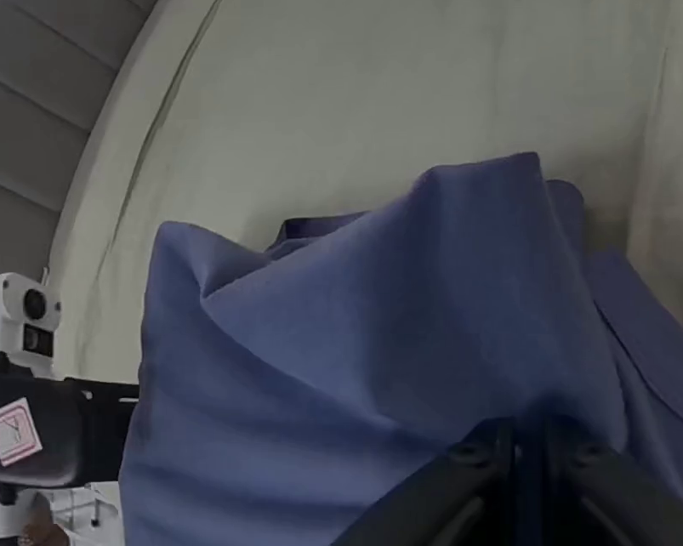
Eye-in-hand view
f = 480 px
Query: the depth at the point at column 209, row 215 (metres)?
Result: 0.309 m.
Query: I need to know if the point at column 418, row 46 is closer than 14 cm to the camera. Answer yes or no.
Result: No.
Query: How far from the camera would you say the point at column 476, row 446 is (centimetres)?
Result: 9.3 cm.
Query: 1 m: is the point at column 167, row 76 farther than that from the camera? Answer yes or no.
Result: No.
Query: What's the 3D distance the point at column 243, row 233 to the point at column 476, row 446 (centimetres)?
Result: 20.2 cm.
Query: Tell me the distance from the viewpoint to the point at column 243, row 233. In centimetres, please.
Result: 27.0 cm.
